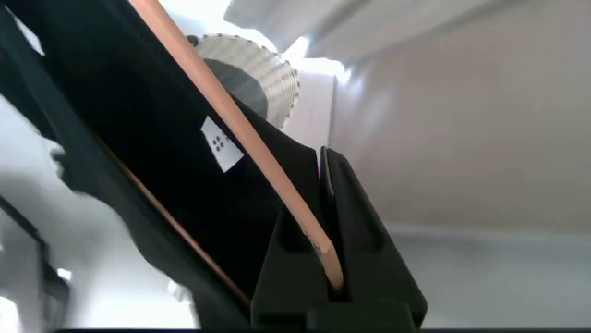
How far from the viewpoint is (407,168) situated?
3.573ft

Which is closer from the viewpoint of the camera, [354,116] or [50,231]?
[50,231]

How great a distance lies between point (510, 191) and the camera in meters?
0.843

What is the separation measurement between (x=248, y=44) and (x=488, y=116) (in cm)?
74.6

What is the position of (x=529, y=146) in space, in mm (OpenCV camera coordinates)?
(652, -51, 829)

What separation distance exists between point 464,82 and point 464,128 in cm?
15.9

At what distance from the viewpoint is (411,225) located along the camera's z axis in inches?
40.50

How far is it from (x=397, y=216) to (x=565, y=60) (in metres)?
0.649

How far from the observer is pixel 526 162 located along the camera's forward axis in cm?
82.8

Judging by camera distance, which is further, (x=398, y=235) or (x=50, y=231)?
(x=398, y=235)

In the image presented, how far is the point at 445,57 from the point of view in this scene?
1.072 m

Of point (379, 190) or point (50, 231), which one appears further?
point (379, 190)

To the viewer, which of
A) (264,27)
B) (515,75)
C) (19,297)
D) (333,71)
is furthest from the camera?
(333,71)

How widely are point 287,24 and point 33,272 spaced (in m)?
1.049

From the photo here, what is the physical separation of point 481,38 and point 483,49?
0.141 feet

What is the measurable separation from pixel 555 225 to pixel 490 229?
14.5 centimetres

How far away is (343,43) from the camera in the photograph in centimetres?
122.9

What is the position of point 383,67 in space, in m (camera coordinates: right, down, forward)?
(0.379, -0.420, 1.286)

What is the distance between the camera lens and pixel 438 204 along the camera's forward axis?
3.210 ft

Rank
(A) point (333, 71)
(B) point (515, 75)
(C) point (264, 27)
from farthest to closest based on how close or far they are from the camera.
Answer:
(A) point (333, 71) > (C) point (264, 27) > (B) point (515, 75)

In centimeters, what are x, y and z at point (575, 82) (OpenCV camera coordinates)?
(73.6, -21.5, 78.3)

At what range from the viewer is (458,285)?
897mm

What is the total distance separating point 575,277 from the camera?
0.716 meters
